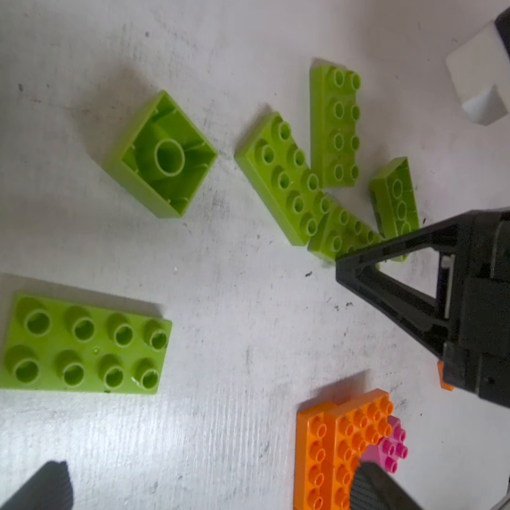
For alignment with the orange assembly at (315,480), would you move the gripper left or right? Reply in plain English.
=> Right, that's it.
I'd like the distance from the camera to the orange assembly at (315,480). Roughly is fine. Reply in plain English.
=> Looks like 23 cm.
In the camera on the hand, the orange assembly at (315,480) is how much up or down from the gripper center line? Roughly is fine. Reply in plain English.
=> Go 12 cm down.
